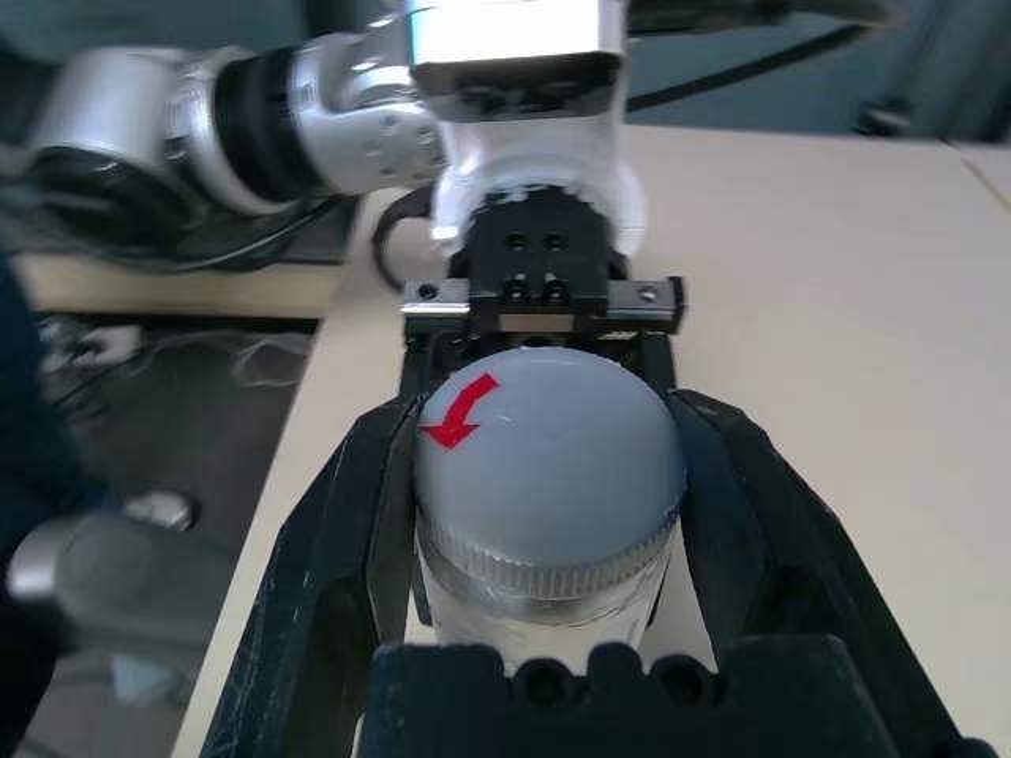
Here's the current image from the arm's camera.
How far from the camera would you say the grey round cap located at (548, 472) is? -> 113 mm.
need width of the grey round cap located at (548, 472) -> 49 mm.
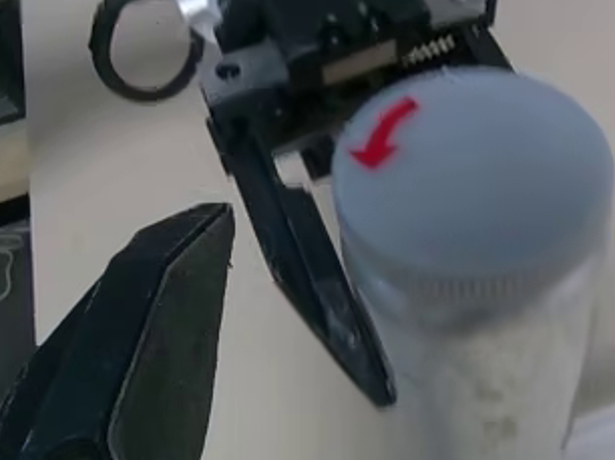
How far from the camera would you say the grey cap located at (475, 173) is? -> 150 mm.
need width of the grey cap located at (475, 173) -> 52 mm.
